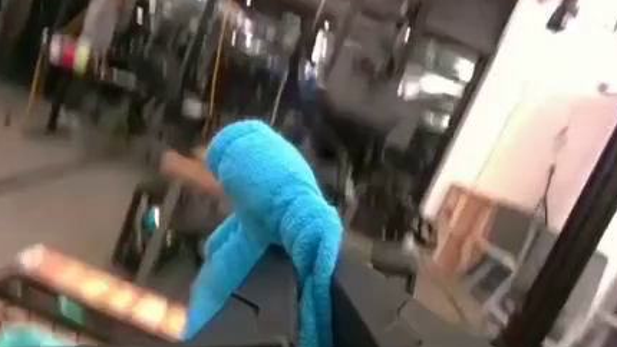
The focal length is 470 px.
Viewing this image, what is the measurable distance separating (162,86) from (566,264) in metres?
4.67

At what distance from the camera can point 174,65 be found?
477.5 centimetres

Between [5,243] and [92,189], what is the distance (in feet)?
4.06

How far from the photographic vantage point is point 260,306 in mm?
71

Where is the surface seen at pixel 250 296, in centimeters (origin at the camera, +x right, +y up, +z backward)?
(-1.0, -2.0, -7.5)

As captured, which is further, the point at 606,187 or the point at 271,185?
the point at 606,187

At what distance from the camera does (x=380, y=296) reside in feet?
0.25

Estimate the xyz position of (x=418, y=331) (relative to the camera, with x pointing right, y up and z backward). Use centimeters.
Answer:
(1.5, -2.2, -6.5)

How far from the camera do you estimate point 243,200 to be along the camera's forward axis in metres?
0.10

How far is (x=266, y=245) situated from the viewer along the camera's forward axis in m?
0.10

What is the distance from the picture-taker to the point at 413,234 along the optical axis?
6.466ft

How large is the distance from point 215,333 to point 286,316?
0.01 meters

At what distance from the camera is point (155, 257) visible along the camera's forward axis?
2.12 meters

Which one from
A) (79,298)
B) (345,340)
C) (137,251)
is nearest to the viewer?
(345,340)

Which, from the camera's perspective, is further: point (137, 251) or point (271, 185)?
point (137, 251)

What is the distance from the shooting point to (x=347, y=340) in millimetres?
75

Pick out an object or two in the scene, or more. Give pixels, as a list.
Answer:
- strip [316,336]
